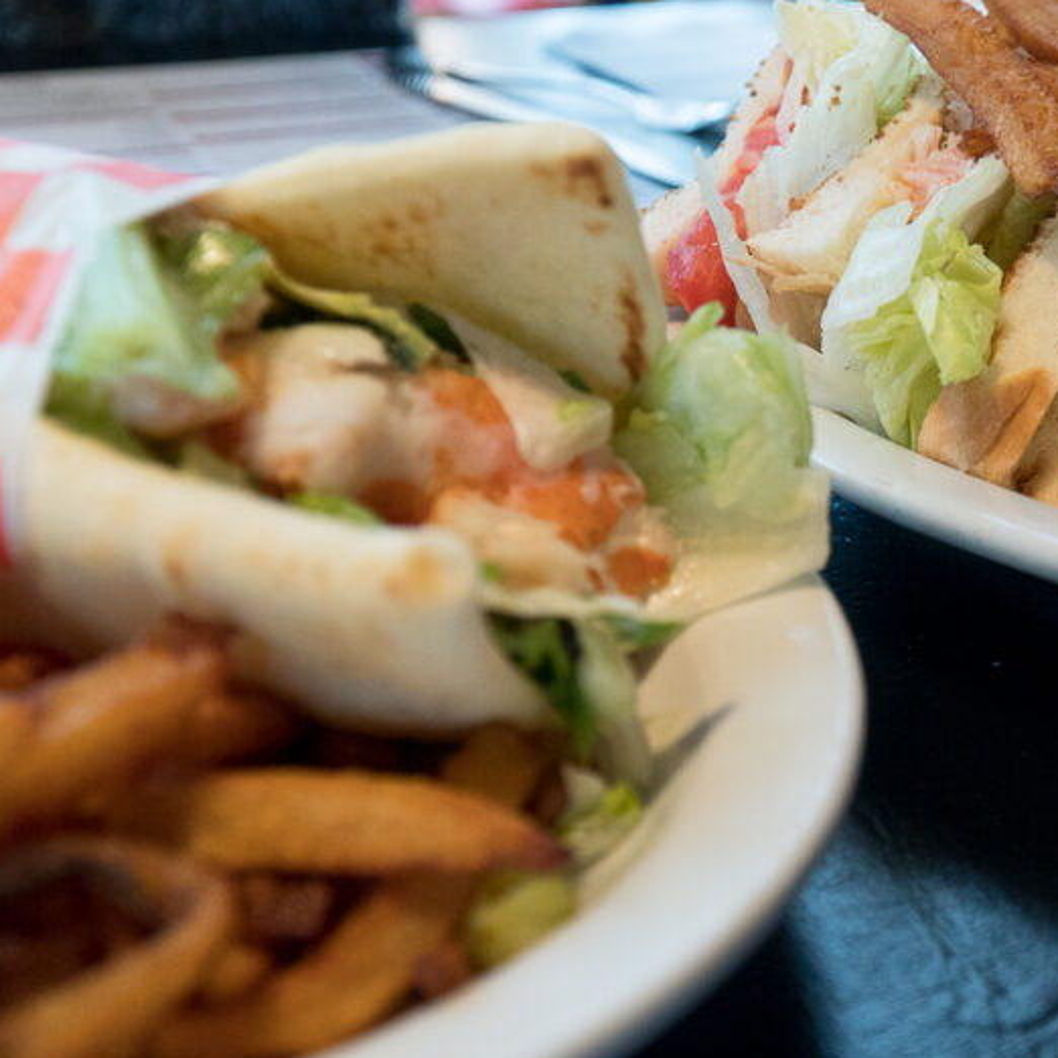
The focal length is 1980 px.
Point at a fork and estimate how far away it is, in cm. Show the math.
Pixel: (576, 86)
Endpoints: (390, 57), (726, 118)
Apparent size = √((726 − 390)² + (118 − 57)²) = 341 px
Real size ≈ 10.2 cm
Distance = focal length × real size / apparent size = 1980 × 10.2 / 341 = 59.2 cm
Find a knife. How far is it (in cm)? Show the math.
Pixel: (515, 110)
Endpoints: (388, 65), (694, 169)
Apparent size = √((694 − 388)² + (169 − 65)²) = 323 px
Real size ≈ 9.2 cm
Distance = focal length × real size / apparent size = 1980 × 9.2 / 323 = 56.4 cm
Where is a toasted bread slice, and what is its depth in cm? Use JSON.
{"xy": [1030, 331], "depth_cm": 34.0}
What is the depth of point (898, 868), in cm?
24.2
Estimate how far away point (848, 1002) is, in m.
0.224
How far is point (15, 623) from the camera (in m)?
0.214
